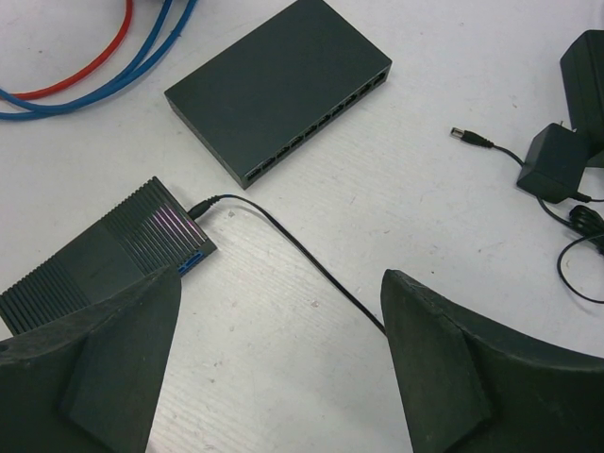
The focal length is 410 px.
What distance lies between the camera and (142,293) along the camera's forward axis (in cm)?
11.1

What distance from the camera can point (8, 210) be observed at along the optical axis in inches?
12.41

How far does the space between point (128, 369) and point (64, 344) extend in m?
0.028

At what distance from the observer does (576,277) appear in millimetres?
308

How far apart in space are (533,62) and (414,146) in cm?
14.1

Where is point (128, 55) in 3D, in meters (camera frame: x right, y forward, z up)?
(-0.156, 0.361, 0.154)

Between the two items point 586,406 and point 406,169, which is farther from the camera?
point 406,169

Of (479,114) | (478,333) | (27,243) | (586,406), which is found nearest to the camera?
(586,406)

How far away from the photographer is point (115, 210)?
289 millimetres

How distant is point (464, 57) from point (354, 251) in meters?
0.207

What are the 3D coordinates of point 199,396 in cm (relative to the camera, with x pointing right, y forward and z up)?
(-7.0, 27.8, -11.7)

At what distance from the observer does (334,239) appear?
31.4 centimetres

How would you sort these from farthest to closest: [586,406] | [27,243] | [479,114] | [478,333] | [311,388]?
1. [479,114]
2. [27,243]
3. [311,388]
4. [478,333]
5. [586,406]

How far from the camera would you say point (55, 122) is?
0.339m

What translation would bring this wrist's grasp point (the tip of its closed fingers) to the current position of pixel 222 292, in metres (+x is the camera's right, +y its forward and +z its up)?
(-0.050, 0.150, -0.030)

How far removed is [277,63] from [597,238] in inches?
10.95

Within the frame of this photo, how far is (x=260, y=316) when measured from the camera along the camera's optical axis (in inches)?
11.61

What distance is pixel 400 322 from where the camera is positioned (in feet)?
0.415

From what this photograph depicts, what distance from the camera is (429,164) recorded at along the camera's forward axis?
33.4 cm

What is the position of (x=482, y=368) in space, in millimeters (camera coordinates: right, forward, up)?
(33, 76, -26)

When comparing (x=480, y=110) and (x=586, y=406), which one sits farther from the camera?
(x=480, y=110)

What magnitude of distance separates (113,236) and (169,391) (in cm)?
11.4

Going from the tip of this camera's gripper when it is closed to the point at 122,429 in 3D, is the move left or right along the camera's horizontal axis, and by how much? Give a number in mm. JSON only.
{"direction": "left", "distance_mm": 35}

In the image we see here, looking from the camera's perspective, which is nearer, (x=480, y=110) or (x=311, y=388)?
(x=311, y=388)

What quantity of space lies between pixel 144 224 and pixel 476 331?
25.0cm

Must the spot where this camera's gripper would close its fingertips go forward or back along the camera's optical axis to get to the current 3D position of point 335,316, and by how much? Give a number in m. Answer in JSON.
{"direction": "forward", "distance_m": 0.147}

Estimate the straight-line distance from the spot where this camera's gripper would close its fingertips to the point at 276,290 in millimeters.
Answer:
155
